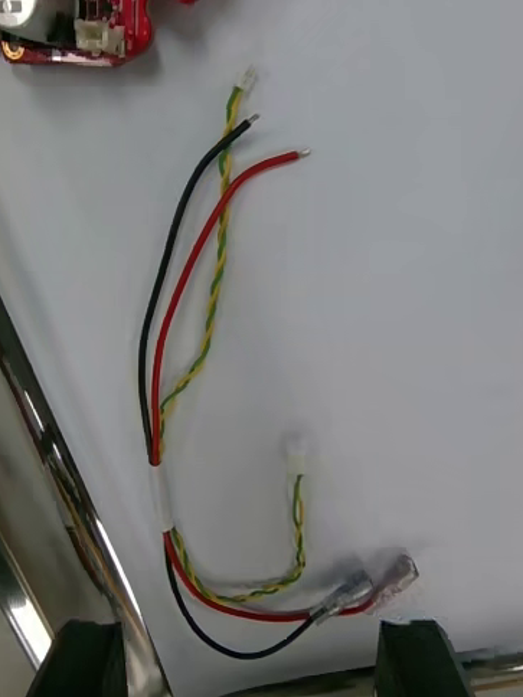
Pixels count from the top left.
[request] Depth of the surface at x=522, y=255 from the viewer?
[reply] About 5.6 inches
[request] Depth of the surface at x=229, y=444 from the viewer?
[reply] About 6.5 inches
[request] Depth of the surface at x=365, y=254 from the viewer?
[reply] About 5.8 inches
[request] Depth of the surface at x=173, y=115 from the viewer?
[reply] About 5.6 inches
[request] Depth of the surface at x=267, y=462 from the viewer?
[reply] About 6.5 inches
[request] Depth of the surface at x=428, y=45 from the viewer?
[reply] About 5.2 inches
